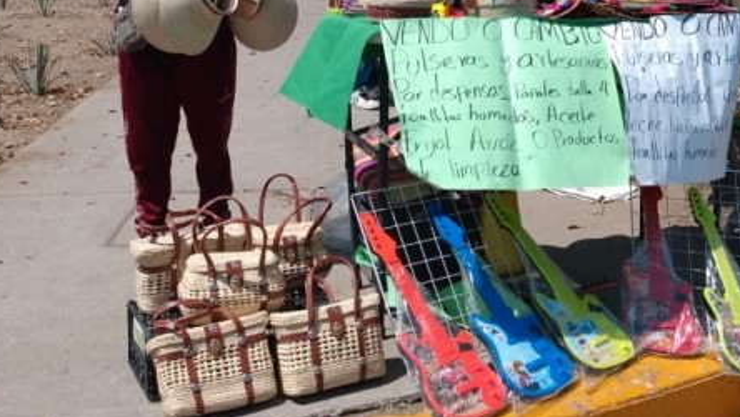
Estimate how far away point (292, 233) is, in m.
3.883
